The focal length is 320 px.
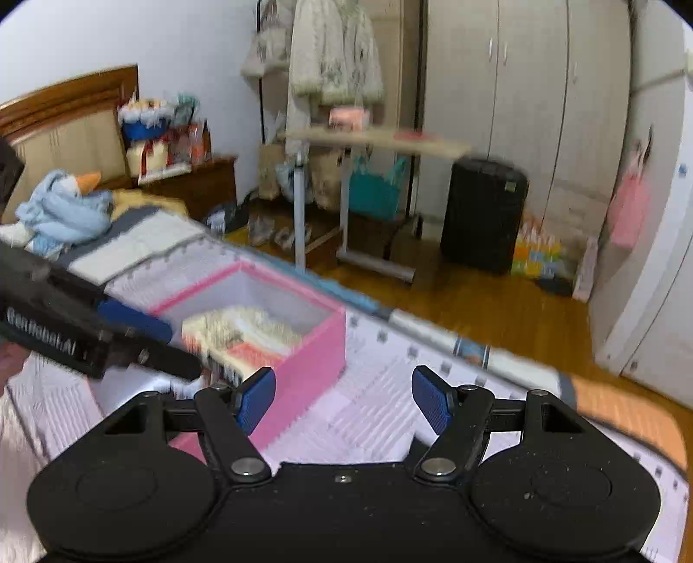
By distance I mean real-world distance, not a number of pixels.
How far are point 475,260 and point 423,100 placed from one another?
80.5 centimetres

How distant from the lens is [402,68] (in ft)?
4.221

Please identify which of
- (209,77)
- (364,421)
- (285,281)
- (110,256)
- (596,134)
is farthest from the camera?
(209,77)

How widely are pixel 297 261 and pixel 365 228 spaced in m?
0.464

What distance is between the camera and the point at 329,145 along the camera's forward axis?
147.4cm

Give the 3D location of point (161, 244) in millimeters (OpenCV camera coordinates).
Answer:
(-467, -150, 735)

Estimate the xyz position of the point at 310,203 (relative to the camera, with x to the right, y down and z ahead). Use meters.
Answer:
(-0.165, -0.518, 1.640)

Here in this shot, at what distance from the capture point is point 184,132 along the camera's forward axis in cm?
118.8

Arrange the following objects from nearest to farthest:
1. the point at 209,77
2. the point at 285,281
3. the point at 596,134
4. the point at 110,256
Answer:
the point at 285,281
the point at 110,256
the point at 596,134
the point at 209,77

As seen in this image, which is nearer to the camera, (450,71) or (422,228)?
(450,71)

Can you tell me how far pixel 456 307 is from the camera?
122.4 cm

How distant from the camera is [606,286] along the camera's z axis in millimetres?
1024

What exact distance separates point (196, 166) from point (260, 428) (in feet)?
3.813

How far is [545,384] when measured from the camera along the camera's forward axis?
39.1cm

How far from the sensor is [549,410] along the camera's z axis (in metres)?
0.074

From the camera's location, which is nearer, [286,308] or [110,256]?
[286,308]

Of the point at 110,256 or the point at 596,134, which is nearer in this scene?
the point at 110,256

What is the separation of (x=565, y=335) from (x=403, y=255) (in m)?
0.839

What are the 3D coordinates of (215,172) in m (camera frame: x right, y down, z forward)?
(-0.528, -0.544, 1.206)

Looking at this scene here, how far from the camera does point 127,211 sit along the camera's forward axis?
893 millimetres

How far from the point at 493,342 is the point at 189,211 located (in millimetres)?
1269

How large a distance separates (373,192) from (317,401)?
47.45 inches

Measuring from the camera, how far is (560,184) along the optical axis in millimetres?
1192
